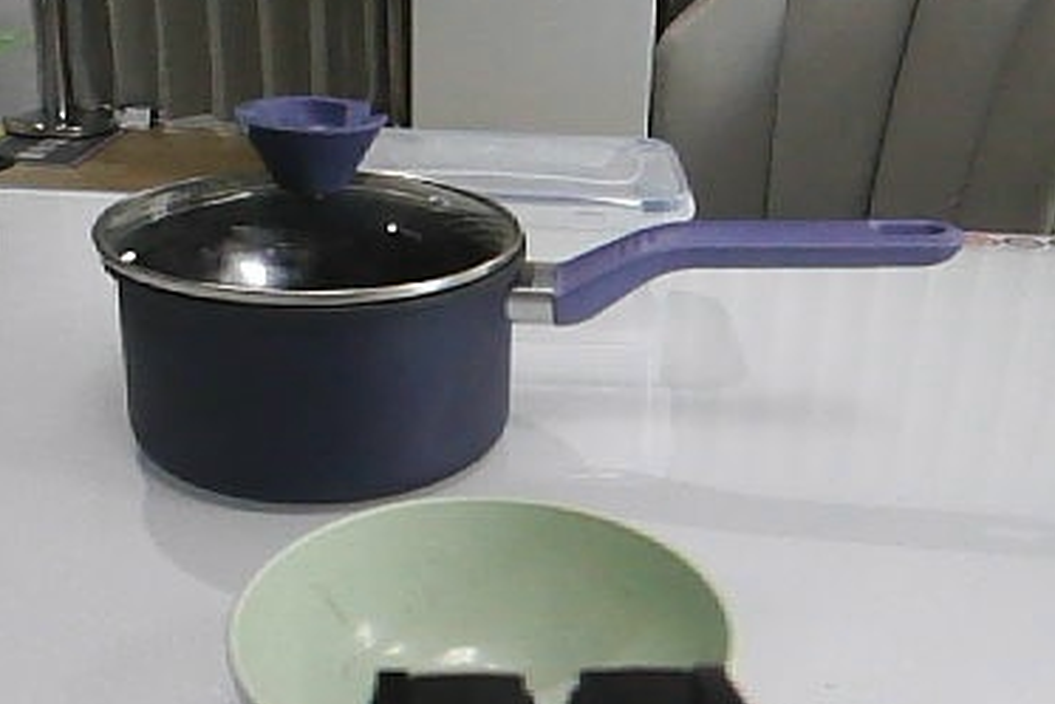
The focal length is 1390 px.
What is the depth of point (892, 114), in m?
1.558
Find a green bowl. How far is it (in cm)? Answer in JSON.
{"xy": [431, 586], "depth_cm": 43.6}
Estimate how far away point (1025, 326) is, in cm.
75.6
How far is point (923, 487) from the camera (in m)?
0.579
